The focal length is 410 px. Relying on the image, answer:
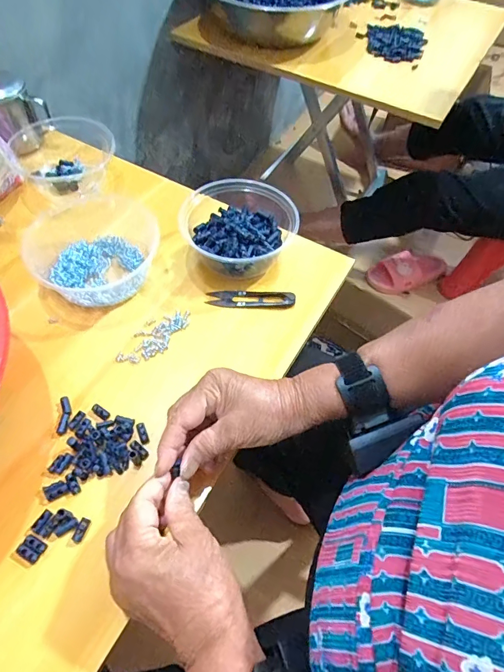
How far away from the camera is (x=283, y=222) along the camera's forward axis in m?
1.405

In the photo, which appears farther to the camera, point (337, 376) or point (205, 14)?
point (205, 14)

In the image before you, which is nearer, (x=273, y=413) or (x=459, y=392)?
(x=459, y=392)

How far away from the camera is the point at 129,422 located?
1.285 feet

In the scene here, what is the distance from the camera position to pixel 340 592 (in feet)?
0.905

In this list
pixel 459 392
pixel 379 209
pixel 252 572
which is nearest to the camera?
pixel 459 392

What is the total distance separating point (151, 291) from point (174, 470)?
0.224 m

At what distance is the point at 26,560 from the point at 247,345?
28.0 cm

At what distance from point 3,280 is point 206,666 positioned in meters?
0.447

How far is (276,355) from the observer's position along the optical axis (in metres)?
0.457

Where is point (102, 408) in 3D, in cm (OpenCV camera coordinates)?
(-14.7, 7.1, 40.1)

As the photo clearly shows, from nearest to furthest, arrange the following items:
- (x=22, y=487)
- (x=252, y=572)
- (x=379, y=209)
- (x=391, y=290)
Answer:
(x=22, y=487)
(x=252, y=572)
(x=379, y=209)
(x=391, y=290)

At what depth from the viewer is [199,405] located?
332 millimetres

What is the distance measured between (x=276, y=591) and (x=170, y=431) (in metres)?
0.598

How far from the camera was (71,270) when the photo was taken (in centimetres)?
47.5

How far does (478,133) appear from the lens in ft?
3.364

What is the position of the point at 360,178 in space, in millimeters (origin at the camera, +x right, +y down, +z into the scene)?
(382, -551, 1438)

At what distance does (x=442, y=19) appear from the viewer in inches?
36.35

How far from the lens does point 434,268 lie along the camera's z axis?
3.975 ft

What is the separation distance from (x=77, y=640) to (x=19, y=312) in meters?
0.325

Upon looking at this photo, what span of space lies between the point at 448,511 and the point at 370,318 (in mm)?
715

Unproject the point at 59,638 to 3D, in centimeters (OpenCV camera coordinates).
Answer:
(-14.3, 22.5, 30.4)

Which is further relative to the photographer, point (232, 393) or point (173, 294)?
point (173, 294)
